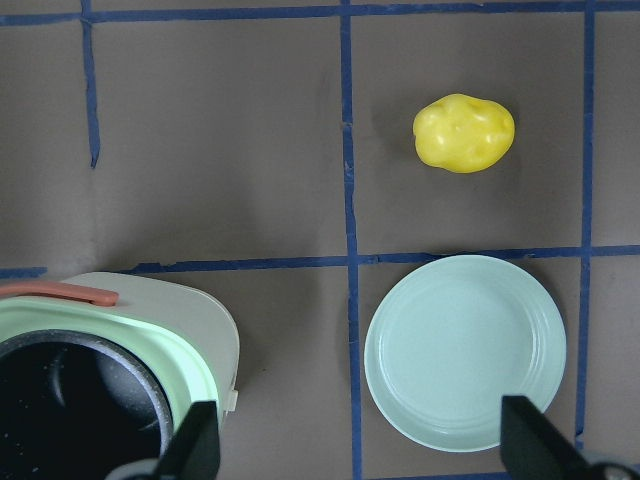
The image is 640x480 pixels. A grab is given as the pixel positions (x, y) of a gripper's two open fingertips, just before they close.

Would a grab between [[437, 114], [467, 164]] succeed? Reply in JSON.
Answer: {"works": false, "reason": "too_narrow"}

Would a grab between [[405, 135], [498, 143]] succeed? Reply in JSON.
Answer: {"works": false, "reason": "finger_hits_object"}

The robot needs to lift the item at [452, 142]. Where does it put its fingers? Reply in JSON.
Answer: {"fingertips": [[450, 183], [466, 89]]}

